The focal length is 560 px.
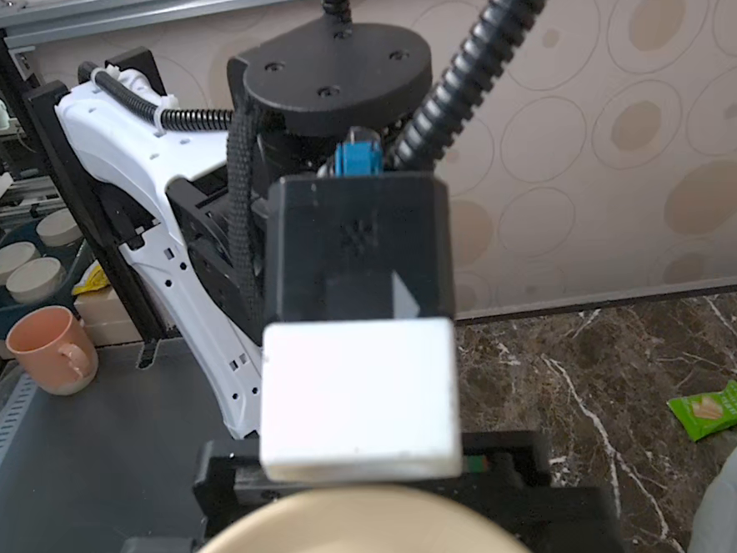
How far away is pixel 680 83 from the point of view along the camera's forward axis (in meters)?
0.688

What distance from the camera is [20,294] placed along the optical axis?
2.659 ft

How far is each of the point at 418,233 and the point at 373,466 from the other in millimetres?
35

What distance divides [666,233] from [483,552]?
83.4 cm

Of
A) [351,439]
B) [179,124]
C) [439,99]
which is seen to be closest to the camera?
[351,439]

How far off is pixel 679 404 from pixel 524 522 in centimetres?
60.2

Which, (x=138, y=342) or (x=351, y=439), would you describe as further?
(x=138, y=342)

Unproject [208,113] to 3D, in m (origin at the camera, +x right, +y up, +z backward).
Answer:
(-0.087, 0.080, -0.317)

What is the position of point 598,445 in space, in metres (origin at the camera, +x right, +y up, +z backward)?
(0.262, -0.182, -0.622)

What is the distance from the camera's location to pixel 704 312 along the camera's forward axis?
29.69 inches

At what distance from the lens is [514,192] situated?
76.0 cm

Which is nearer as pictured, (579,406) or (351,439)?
(351,439)

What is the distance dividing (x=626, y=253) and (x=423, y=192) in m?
0.814

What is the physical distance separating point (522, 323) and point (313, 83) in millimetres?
671

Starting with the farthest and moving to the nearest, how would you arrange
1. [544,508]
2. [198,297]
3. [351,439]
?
[198,297]
[544,508]
[351,439]

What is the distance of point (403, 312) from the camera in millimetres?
85

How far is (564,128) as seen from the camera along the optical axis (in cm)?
71.3

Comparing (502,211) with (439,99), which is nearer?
(439,99)

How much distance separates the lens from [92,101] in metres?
0.381

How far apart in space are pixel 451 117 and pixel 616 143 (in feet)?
2.255

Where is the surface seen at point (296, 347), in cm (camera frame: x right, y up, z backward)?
(-1.1, -1.0, -8.4)

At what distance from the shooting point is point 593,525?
0.444ft

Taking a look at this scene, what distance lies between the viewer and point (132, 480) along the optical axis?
0.669 meters
